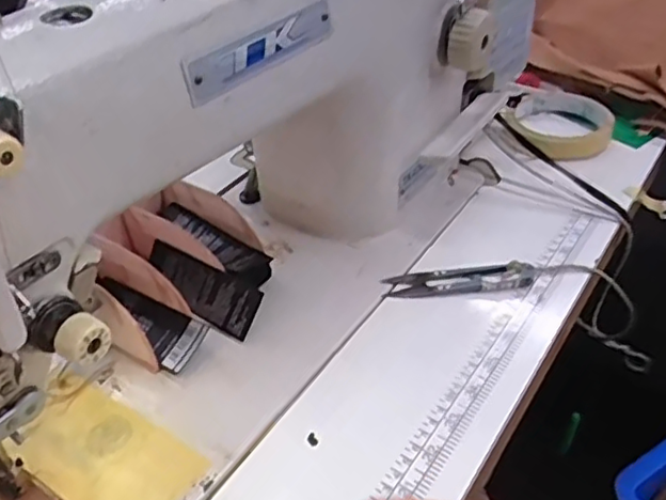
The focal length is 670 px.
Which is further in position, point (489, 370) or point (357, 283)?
point (357, 283)

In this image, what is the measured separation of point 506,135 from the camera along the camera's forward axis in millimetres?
535

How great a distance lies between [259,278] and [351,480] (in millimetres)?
150

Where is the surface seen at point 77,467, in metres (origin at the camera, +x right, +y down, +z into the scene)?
(-0.139, 0.118, 0.363)

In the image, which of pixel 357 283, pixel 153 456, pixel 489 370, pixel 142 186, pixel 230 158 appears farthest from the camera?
pixel 230 158

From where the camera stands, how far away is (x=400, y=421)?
1.247ft

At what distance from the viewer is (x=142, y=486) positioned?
35.2 cm

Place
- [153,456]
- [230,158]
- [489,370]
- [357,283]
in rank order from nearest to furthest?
1. [153,456]
2. [489,370]
3. [357,283]
4. [230,158]

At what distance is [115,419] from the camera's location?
388mm

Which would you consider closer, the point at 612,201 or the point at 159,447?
the point at 159,447

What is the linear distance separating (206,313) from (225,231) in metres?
0.063

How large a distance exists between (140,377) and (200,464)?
0.077 metres

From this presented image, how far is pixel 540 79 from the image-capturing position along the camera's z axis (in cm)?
66.6

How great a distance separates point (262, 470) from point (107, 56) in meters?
0.225

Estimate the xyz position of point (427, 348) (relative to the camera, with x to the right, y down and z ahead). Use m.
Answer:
(0.059, 0.062, 0.418)

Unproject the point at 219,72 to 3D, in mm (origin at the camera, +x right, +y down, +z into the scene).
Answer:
(-53, -82, 309)

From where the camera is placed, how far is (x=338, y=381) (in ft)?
1.331

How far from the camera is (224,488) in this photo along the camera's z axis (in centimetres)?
35.5

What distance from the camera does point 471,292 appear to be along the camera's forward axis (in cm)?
45.1

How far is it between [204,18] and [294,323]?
0.213 meters

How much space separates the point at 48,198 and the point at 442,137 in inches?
11.44

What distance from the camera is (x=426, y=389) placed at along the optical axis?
1.302 ft
